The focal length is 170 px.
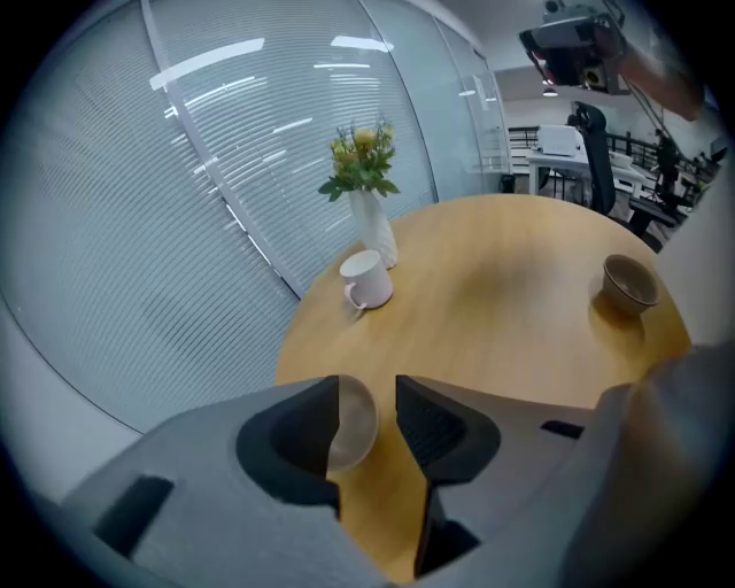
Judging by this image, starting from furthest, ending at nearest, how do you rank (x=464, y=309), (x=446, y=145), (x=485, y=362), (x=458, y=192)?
1. (x=458, y=192)
2. (x=446, y=145)
3. (x=464, y=309)
4. (x=485, y=362)

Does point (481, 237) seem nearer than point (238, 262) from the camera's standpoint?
Yes

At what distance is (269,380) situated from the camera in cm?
71.0

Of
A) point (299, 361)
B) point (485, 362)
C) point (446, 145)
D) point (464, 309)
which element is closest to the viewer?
point (485, 362)

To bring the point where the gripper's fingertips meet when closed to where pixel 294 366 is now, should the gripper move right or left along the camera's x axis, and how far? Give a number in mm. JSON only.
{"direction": "left", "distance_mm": 152}

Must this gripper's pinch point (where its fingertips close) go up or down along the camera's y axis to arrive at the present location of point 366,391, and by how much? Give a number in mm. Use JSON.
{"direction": "down", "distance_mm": 61}

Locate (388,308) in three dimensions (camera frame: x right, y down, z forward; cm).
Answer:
(4.4, 2.9, 33.9)

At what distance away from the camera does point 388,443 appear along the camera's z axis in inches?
6.63

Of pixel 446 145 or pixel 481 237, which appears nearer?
pixel 481 237

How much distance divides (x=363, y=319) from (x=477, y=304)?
21.1 centimetres

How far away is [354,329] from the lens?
1.097ft

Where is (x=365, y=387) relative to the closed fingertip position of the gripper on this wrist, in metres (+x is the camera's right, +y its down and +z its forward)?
(-0.009, 0.057, 0.079)

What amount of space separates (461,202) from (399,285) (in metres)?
0.525

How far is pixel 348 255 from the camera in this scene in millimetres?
612

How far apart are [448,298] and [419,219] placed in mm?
431

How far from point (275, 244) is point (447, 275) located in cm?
58.1

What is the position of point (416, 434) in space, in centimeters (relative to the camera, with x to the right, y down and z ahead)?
(2.4, 6.9, 7.0)

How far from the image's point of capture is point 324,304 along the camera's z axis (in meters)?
0.437

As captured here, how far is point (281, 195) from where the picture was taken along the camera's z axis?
21.51 inches

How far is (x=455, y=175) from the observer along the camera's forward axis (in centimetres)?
117.2

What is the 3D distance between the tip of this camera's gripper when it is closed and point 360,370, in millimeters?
168

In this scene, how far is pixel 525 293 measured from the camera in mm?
234

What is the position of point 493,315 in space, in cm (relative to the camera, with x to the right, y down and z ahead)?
(19.9, 3.4, 23.6)

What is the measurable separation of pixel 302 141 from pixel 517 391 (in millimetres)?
886

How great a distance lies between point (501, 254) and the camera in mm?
323

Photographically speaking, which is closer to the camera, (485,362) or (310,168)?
(485,362)

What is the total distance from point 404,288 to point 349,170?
0.264 metres
